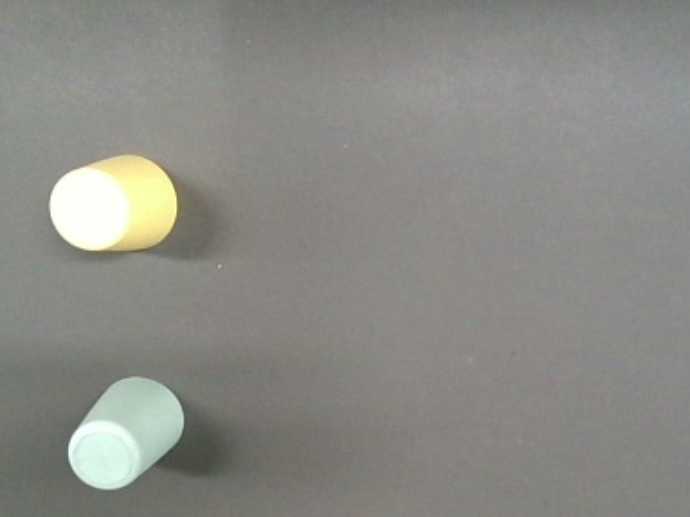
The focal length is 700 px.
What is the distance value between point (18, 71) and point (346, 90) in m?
0.256

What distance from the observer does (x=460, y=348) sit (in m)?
0.582

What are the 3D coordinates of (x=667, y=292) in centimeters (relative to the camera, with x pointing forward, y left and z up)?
(56.9, -26.8, -2.9)

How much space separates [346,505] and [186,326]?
0.212 meters

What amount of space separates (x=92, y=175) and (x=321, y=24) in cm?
20.7

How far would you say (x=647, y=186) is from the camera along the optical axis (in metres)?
0.558

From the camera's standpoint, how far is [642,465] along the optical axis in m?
0.591

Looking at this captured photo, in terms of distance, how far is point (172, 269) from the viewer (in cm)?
58.3

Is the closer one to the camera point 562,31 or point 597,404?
point 562,31

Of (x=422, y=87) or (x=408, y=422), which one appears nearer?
(x=422, y=87)

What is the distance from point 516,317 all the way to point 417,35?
0.238 m

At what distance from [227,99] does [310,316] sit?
0.184 metres

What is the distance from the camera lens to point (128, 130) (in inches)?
22.37

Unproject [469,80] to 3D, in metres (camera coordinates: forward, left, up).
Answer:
(0.553, -0.097, 0.137)

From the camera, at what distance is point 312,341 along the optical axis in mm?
587

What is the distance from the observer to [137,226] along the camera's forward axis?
51.7cm

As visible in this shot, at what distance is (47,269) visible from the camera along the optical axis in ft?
1.925

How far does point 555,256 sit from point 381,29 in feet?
0.741

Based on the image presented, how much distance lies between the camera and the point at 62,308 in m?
0.591

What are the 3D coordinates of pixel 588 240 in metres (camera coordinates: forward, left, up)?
(0.566, -0.198, 0.014)
